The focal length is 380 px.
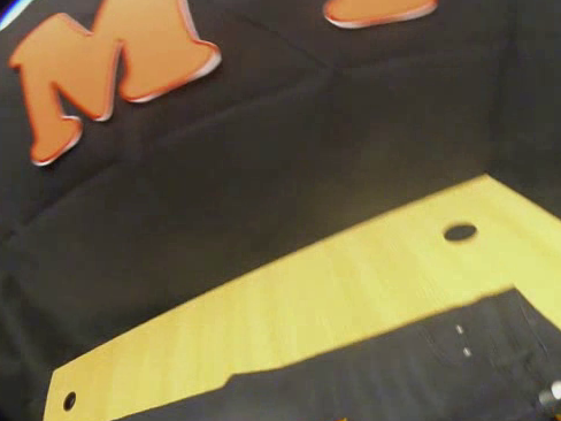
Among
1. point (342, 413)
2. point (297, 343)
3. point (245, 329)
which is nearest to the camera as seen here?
point (342, 413)

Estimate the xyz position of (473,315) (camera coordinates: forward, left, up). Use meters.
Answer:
(0.377, -0.223, -0.142)

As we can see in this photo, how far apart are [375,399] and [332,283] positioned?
0.865 feet

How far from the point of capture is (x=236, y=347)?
0.53 metres

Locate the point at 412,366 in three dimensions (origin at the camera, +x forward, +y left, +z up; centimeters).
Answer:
(34.8, -13.2, -19.1)

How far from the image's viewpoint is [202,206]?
2.198ft

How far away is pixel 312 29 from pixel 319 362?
0.53 m

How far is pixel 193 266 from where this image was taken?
72.3 centimetres

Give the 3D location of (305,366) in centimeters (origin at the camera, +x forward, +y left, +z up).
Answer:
(42.8, -1.9, -21.6)

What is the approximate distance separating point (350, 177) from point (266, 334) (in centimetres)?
32.5

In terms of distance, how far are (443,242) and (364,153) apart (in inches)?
8.56

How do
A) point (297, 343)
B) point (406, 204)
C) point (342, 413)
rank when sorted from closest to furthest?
point (342, 413) → point (297, 343) → point (406, 204)

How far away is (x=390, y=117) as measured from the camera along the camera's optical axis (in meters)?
0.58

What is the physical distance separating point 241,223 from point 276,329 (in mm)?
236

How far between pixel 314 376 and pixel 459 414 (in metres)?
0.19

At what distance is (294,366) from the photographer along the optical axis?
43.6cm

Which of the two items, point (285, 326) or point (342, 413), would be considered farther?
point (285, 326)

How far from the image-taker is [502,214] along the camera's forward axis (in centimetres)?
56.9

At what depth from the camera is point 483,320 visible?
1.186 feet

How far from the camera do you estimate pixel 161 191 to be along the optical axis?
0.66 m

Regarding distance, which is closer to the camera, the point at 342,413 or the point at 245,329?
the point at 342,413

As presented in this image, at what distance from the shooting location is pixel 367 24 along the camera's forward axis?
50.5 centimetres

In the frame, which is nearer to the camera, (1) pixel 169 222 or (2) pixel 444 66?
(2) pixel 444 66
